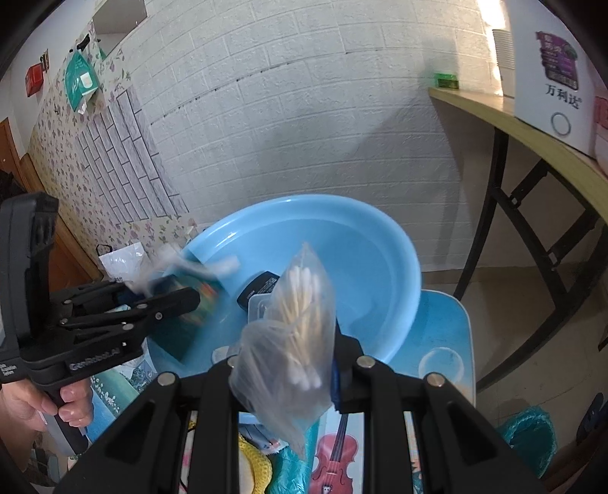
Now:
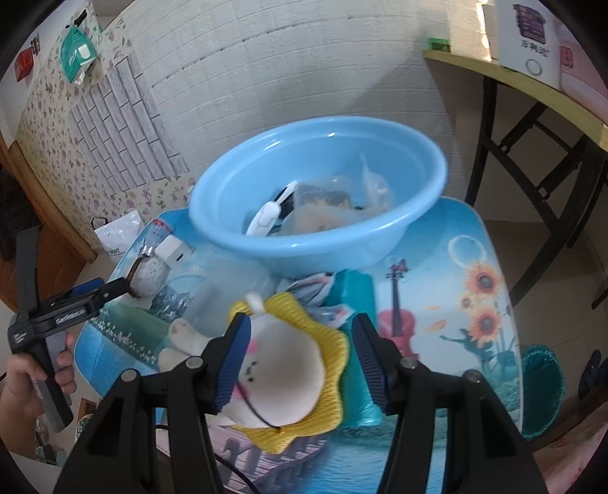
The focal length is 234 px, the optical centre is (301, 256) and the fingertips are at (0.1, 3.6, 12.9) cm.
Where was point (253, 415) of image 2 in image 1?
out of view
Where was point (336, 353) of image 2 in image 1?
[262, 474]
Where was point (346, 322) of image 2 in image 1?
[277, 452]
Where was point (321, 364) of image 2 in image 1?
[251, 478]
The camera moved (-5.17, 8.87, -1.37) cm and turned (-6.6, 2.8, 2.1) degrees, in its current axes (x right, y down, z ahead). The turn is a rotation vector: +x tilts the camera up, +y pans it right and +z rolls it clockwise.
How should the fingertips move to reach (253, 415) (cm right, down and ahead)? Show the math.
Match in image 1: out of view, so can't triangulate
Depth by eye: about 11.8 cm
Right of the camera: about -3.0 cm
Down from the camera: about 9.8 cm
Offset = (right, down, depth) - fingertips = (-3.0, 9.8, 11.8) - (0.1, 3.6, 12.9) = (-3.1, 6.2, -1.1) cm
Between the fingers? no
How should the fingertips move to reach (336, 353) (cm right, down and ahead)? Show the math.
Match in image 1: (262, 474)
Lens distortion: too large to triangulate
Depth by eye: about 14.1 cm
Right of the camera: about 2.2 cm
Down from the camera: about 6.3 cm
Offset = (right, down, depth) - fingertips = (2.2, 6.3, 14.1) - (0.1, 3.6, 12.9) = (2.1, 2.7, 1.2) cm
Between the fingers? no
